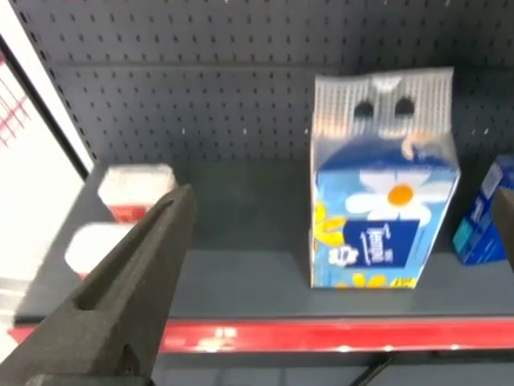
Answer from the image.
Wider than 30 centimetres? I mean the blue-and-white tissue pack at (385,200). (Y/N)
N
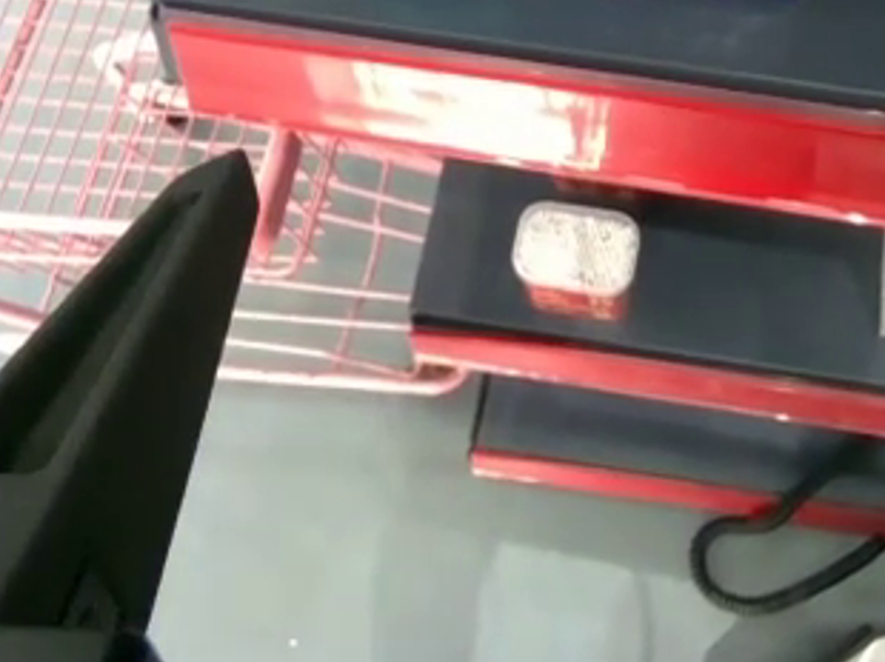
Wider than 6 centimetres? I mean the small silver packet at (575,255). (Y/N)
Y
